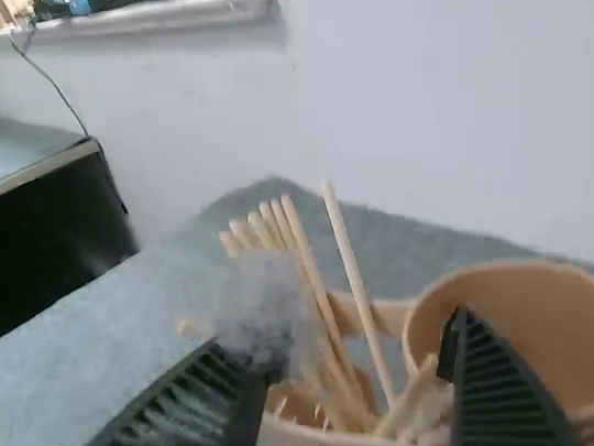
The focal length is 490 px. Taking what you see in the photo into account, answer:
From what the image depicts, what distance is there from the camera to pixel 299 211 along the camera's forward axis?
63.1 cm

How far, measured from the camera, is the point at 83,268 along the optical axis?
1.29m

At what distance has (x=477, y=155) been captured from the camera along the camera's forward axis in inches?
18.02

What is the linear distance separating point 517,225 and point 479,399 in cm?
41.6

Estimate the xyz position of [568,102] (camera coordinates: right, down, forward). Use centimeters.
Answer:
(21.2, -9.4, 37.5)

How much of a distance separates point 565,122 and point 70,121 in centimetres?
111.8

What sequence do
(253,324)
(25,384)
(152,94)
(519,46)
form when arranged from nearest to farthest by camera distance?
(253,324) → (519,46) → (25,384) → (152,94)

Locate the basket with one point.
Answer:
(307, 438)

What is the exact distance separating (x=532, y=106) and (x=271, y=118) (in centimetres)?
35.1

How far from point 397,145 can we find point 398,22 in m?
0.13

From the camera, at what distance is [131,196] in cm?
119.7

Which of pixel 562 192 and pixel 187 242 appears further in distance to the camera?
pixel 187 242

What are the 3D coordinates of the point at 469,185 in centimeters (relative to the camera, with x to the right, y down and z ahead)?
(17.1, -3.7, 48.3)

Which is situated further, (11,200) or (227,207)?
(11,200)

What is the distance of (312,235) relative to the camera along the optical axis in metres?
0.58

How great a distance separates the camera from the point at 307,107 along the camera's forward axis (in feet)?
1.96

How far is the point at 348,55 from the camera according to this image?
0.51 m

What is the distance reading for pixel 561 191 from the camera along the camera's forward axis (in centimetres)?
41.5
